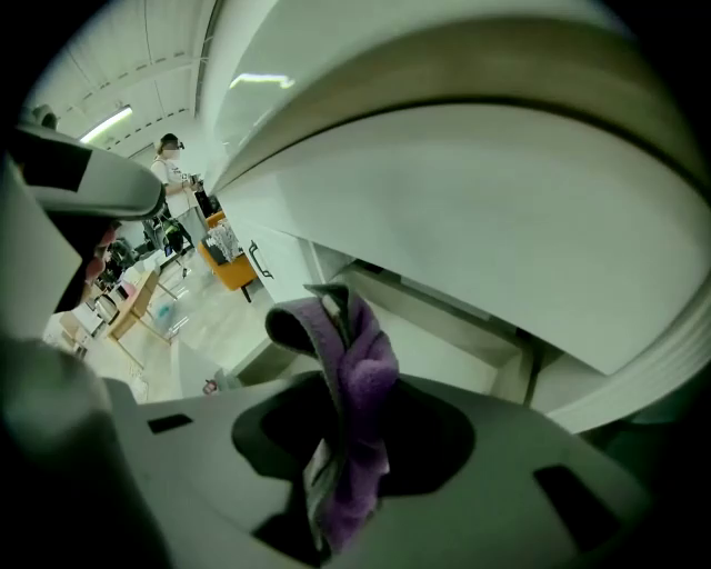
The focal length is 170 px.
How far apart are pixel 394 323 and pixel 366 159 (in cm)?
20.2

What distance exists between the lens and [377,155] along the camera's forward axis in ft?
0.208

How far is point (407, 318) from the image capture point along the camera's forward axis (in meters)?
0.224

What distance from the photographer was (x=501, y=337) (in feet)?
0.427

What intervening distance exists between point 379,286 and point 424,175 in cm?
16.9

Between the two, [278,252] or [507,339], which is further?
[278,252]

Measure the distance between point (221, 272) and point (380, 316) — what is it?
1103 mm

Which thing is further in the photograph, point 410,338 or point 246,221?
point 246,221

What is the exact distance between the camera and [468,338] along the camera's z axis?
162 millimetres

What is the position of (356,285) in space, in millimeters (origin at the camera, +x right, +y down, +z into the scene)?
(-3, -2, 260)

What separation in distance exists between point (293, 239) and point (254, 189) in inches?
3.83

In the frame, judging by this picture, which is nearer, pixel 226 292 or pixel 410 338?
pixel 410 338

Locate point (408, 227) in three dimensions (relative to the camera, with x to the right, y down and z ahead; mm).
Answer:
(26, -30, 81)

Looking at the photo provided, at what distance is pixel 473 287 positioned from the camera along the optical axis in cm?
7.4

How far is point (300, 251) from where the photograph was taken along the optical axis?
0.665 feet

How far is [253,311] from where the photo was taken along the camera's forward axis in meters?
1.050

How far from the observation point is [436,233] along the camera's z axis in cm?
7.2
